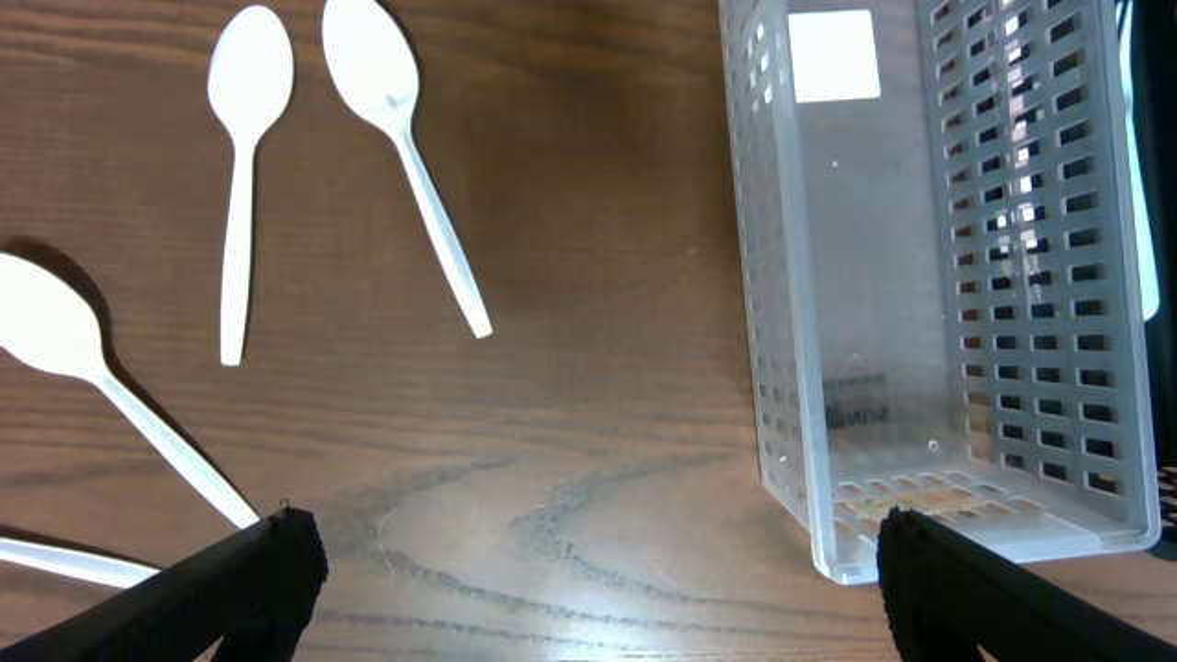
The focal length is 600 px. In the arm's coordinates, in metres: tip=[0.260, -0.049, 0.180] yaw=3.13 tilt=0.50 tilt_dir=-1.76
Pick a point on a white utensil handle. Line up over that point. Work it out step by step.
White utensil handle: at (177, 451)
Spot straight below the gripper: (553, 418)
Error right in the image ≈ -0.175 m
Error up in the image ≈ -0.016 m
Image right, in the arm's axes = (cos(yaw), sin(yaw)) = (cos(3.13), sin(3.13)) = (-1.000, 0.012)
Image up, in the arm's axes = (-sin(yaw), cos(yaw)) = (-0.012, -1.000)
Move = error right × image right + error up × image up = -0.175 × (-1.000, 0.012) + (-0.016) × (-0.012, -1.000) = (0.175, 0.014) m
Goal = tip + move = (0.260, -0.049) + (0.175, 0.014) = (0.435, -0.035) m
Distance to move = √(0.175² + 0.014²) = 0.176 m
Lined up already (within 0.02 m)? 0.176 ≥ 0.02, so no
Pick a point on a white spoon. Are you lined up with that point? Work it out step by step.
White spoon: at (365, 46)
Spot straight below the gripper: (553, 418)
Error right in the image ≈ -0.091 m
Error up in the image ≈ 0.175 m
Image right, in the arm's axes = (cos(yaw), sin(yaw)) = (cos(3.13), sin(3.13)) = (-1.000, 0.012)
Image up, in the arm's axes = (-sin(yaw), cos(yaw)) = (-0.012, -1.000)
Move = error right × image right + error up × image up = -0.091 × (-1.000, 0.012) + 0.175 × (-0.012, -1.000) = (0.089, -0.176) m
Goal = tip + move = (0.260, -0.049) + (0.089, -0.176) = (0.349, -0.225) m
Distance to move = √(0.089² + (-0.176)²) = 0.197 m
Lined up (within 0.02 m)? 0.197 ≥ 0.02, so no
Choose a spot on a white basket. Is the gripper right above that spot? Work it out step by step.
White basket: at (946, 328)
Spot straight below the gripper: (553, 418)
Error right in the image ≈ 0.199 m
Error up in the image ≈ 0.045 m
Image right, in the arm's axes = (cos(yaw), sin(yaw)) = (cos(3.13), sin(3.13)) = (-1.000, 0.012)
Image up, in the arm's axes = (-sin(yaw), cos(yaw)) = (-0.012, -1.000)
Move = error right × image right + error up × image up = 0.199 × (-1.000, 0.012) + 0.045 × (-0.012, -1.000) = (-0.200, -0.043) m
Goal = tip + move = (0.260, -0.049) + (-0.200, -0.043) = (0.060, -0.092) m
Distance to move = √((-0.200)² + (-0.043)²) = 0.205 m
Lined up (within 0.02 m)? 0.205 ≥ 0.02, so no
